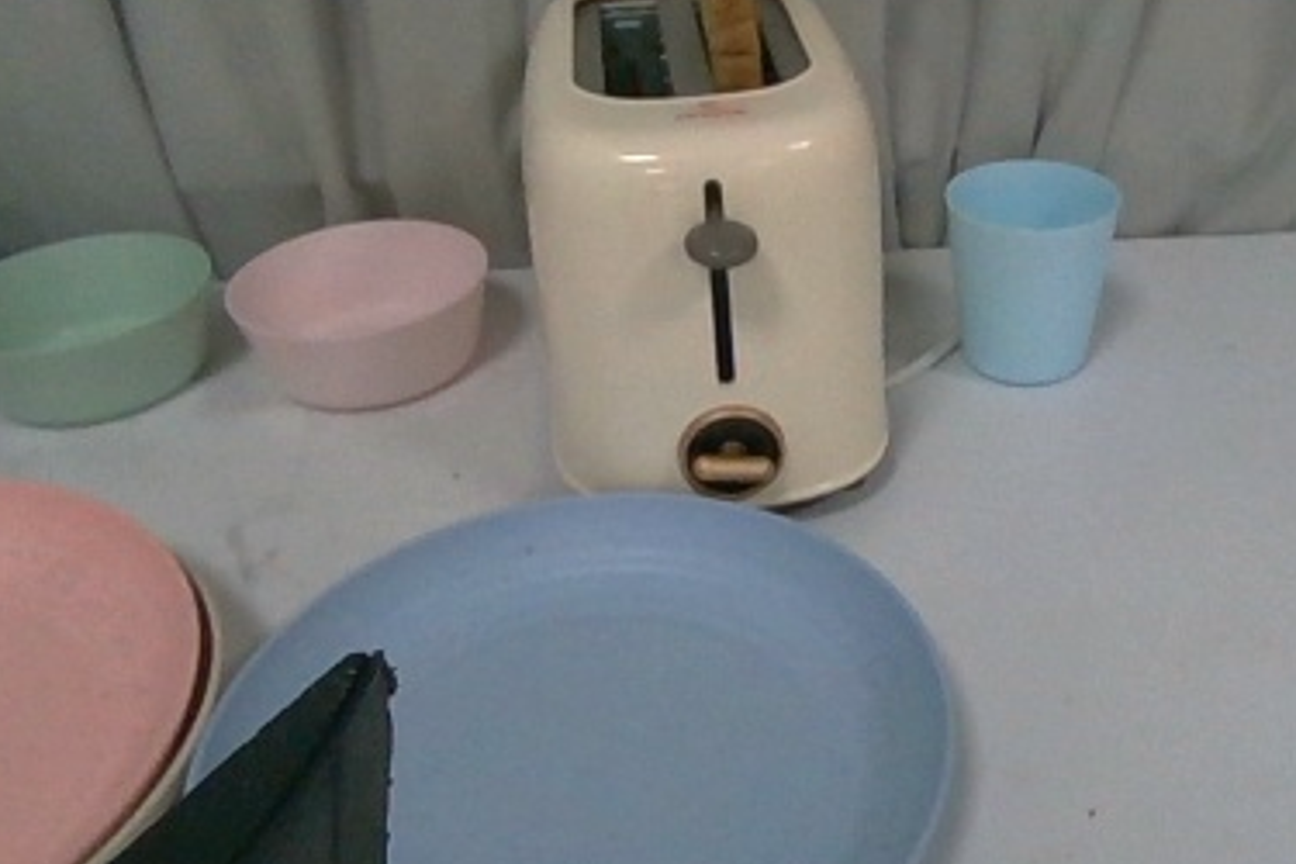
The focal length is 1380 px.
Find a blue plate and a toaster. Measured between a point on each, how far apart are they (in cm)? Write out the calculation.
Blue plate: pixel (672, 717), depth ≈ 45.1 cm
Toaster: pixel (703, 216), depth ≈ 47.5 cm
Gap in the image plane ≈ 16.7 cm
Depth gap = 47.5 - 45.1 = 2.4 cm
Straight-line distance = √(gap in the image plane² + depth gap²) = √(16.7² + 2.4²) = 16.9 cm
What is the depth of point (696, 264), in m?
0.47
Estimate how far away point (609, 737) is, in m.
0.44
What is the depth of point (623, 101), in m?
0.50
